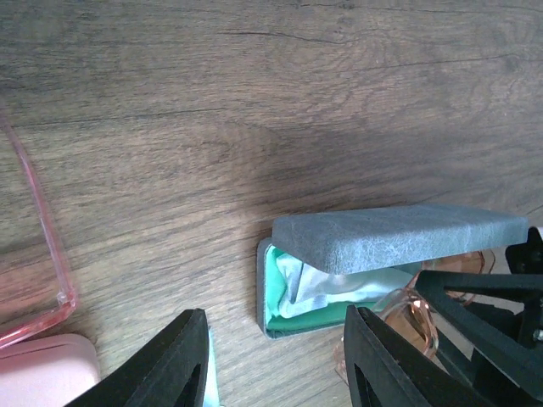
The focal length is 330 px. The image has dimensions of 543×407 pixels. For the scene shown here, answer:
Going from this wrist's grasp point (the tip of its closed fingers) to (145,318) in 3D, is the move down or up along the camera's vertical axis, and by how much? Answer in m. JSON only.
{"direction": "down", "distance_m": 0.032}

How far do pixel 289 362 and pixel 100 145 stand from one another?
0.633 ft

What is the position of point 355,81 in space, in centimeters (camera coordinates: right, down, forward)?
(5.9, -9.2, 24.3)

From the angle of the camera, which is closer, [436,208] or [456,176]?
[436,208]

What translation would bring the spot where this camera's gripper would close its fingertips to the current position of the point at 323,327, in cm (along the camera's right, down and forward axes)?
(3.4, 5.0, 13.7)

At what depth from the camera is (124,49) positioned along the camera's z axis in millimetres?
180

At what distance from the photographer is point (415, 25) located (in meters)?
0.261

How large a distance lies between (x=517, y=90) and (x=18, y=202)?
1.358 feet

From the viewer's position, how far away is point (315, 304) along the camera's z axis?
239mm

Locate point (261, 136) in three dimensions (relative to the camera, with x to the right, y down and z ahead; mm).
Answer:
(-9, -45, 217)

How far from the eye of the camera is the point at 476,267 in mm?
234

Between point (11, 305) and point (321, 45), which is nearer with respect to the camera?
point (11, 305)

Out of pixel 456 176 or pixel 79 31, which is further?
pixel 456 176

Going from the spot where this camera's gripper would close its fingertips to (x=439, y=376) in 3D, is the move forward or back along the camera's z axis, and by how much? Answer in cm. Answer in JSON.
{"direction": "back", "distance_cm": 3.8}

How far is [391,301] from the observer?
0.203 metres

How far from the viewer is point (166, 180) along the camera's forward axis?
19.6 centimetres

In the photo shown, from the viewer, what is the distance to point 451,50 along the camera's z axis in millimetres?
280

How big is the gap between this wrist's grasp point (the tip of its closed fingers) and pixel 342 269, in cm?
6.0

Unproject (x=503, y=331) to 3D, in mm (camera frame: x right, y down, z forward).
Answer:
(152, 83, 219)

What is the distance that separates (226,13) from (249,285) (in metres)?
0.173

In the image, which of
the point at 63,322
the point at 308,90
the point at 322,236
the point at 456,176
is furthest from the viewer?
the point at 456,176

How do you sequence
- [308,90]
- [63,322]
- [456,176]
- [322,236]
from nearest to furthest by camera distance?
1. [322,236]
2. [63,322]
3. [308,90]
4. [456,176]

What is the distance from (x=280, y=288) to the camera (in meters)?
0.227

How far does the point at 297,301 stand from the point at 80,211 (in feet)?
0.474

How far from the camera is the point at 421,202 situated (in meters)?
0.282

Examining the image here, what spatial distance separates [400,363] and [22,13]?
8.46 inches

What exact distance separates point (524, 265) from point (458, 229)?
0.109 m
